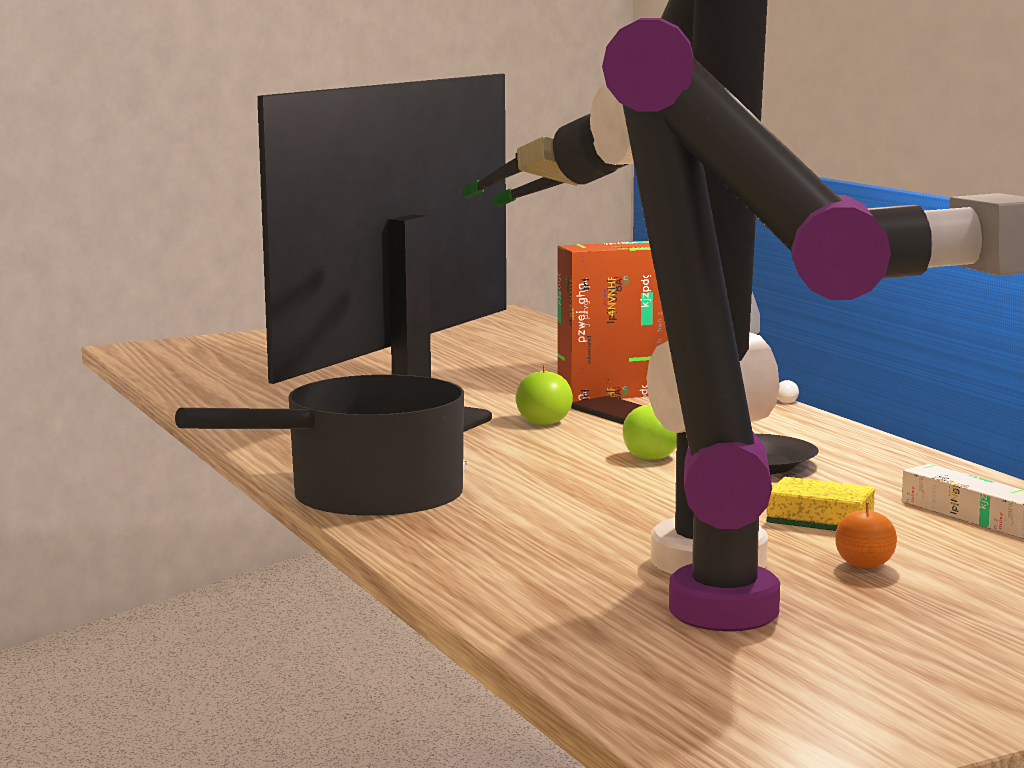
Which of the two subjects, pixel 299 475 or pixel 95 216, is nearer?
pixel 299 475

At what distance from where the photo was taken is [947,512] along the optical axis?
6.158ft

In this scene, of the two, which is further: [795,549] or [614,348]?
[614,348]

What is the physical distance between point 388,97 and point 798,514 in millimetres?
746

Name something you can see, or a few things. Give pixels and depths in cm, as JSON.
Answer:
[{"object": "ball", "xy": [788, 391], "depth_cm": 236.8}, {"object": "pot", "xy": [363, 445], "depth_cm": 187.1}]

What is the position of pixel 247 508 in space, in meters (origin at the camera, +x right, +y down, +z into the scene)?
(-0.699, 0.329, 4.539)

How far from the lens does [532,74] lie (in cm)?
511.3

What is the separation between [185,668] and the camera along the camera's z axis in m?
3.93

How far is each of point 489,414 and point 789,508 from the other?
56.6 centimetres

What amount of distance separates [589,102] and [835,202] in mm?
3971

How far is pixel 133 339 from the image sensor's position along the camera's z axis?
13.741 feet

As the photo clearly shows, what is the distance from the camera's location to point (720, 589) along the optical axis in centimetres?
155.2

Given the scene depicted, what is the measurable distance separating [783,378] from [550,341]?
0.40 meters

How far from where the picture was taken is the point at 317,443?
1892mm

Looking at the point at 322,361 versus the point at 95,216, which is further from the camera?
the point at 95,216

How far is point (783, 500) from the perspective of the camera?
1.84 meters

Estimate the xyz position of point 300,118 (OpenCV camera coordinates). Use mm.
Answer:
(-246, -309, 2000)

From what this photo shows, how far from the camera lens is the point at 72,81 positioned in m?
3.96
